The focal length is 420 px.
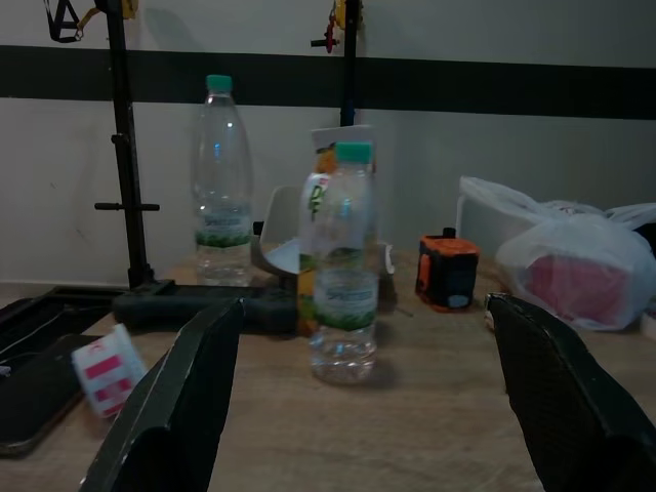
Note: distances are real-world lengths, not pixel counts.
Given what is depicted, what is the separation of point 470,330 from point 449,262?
0.085 meters

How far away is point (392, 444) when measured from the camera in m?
0.314

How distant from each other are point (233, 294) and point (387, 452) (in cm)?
25.3

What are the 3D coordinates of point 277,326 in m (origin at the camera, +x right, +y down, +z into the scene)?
(-0.058, 0.092, 0.456)

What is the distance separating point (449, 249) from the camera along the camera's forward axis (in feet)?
1.745

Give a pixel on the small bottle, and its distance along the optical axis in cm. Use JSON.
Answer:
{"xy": [344, 277], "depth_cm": 35.9}

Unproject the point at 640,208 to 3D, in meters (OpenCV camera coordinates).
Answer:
(0.426, -0.046, 0.577)

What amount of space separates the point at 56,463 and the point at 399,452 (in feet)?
0.774

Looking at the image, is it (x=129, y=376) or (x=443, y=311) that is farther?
(x=443, y=311)

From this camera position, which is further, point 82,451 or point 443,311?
point 443,311

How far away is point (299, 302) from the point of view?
18.05 inches

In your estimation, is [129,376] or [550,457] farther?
[129,376]

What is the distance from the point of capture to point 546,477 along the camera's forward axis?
8.1 centimetres

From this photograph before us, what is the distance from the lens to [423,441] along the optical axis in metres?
0.318

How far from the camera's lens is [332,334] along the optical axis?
0.373m

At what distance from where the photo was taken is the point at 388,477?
285 millimetres

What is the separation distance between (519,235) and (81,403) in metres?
0.547

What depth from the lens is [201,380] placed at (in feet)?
0.259
